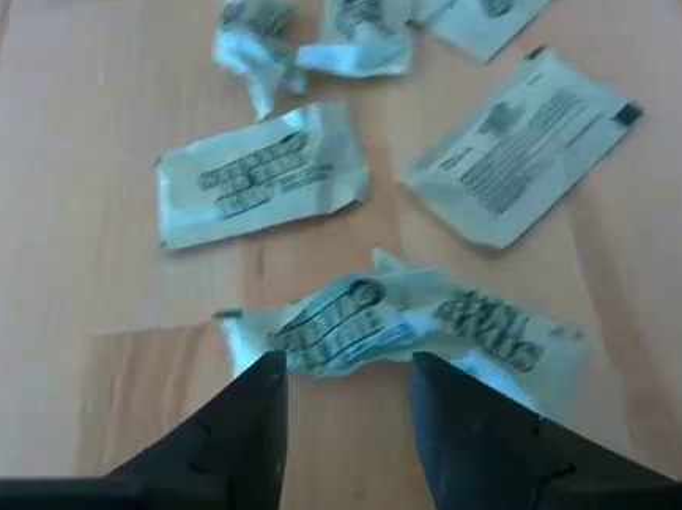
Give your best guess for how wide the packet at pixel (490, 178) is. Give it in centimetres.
Something like 3.3 cm.

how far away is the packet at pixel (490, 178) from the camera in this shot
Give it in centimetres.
About 13.5 cm from the camera.

